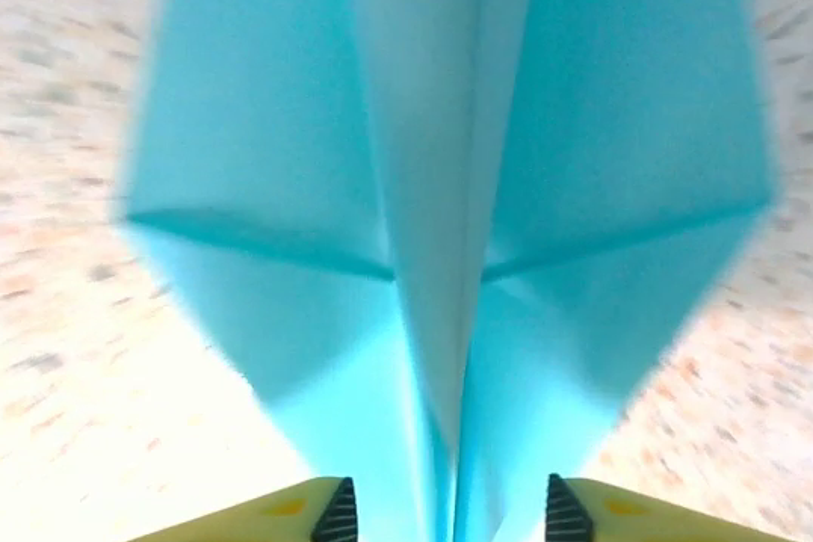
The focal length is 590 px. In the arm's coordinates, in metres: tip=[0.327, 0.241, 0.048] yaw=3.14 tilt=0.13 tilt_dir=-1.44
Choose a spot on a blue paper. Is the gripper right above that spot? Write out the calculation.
Blue paper: pixel (449, 163)
Where the gripper would land: (454, 397)
Offset right in the picture ≈ 0.000 m
Offset up in the picture ≈ 0.049 m
Picture right, in the arm's axes = (cos(yaw), sin(yaw)) = (cos(3.14), sin(3.14)) = (-1.000, 0.002)
Picture up, in the arm's axes = (-sin(yaw), cos(yaw)) = (-0.002, -1.000)
Move = offset right × picture right + offset up × picture up = 0.000 × (-1.000, 0.002) + 0.049 × (-0.002, -1.000) = (0.000, -0.049) m
Goal = tip + move = (0.327, 0.241) + (0.000, -0.049) = (0.327, 0.192) m
Length of the move = √(0.000² + (-0.049)²) = 0.049 m
Lined up (within 0.02 m)? 0.049 ≥ 0.02, so no
